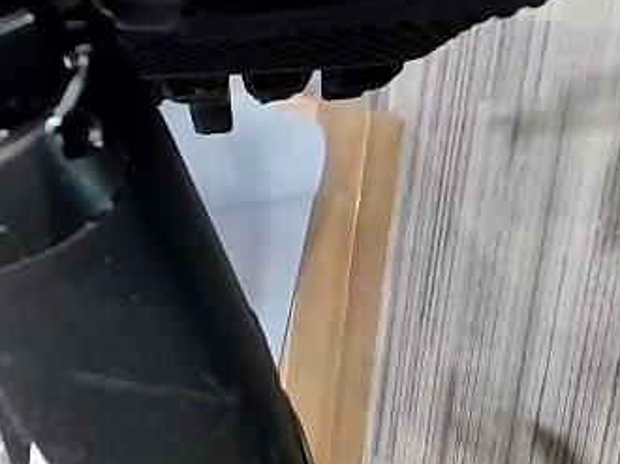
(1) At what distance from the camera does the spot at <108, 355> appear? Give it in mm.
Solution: 58 mm.
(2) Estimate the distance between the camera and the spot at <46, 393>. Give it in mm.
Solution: 59 mm.
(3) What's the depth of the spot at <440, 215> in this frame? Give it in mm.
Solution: 731 mm.
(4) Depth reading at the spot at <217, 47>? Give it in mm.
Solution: 67 mm.
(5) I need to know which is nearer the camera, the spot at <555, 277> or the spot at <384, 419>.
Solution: The spot at <555, 277>.
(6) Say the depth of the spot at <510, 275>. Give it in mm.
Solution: 690 mm.
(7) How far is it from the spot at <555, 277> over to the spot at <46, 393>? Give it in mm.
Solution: 669 mm.
